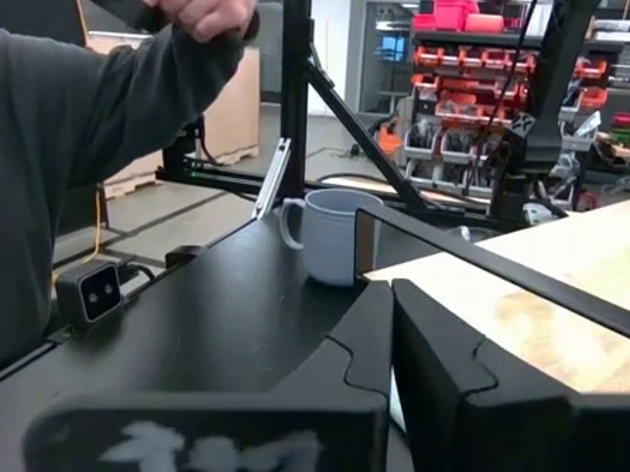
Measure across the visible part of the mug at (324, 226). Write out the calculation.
True span ≈ 10.1 cm
Edge pixels: (308, 271), (337, 190)
Span in the image = √((337 − 308)² + (271 − 190)²) = 86 px
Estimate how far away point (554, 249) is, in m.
0.263
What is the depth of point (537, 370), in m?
0.062
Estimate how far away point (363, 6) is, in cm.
465.4
